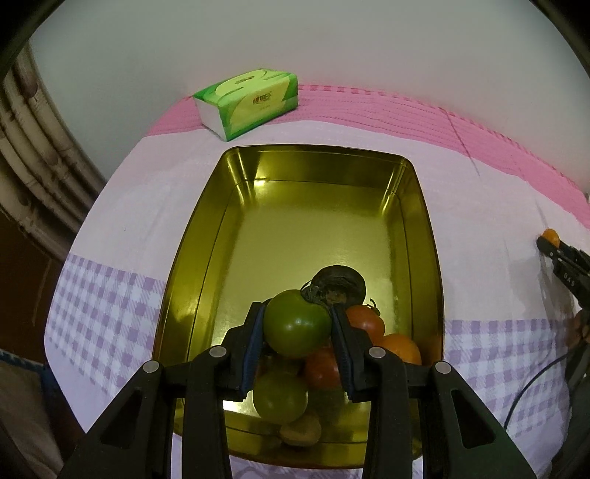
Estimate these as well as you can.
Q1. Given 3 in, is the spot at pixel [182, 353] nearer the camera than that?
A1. No.

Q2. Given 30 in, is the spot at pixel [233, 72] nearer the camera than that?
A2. Yes.

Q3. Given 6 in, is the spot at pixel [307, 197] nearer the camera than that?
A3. No.

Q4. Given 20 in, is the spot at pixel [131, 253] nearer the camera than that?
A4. Yes.

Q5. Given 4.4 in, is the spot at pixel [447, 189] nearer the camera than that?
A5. No.

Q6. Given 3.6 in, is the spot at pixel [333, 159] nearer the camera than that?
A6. No.

